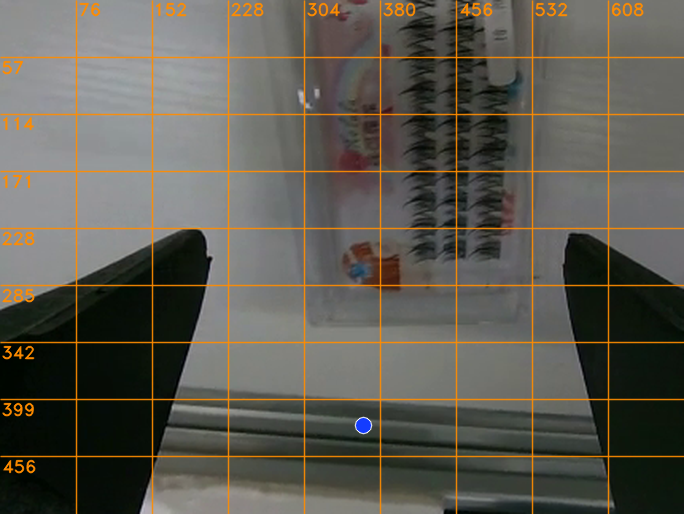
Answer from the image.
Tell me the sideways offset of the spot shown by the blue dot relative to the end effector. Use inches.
Left by 0.4 in.
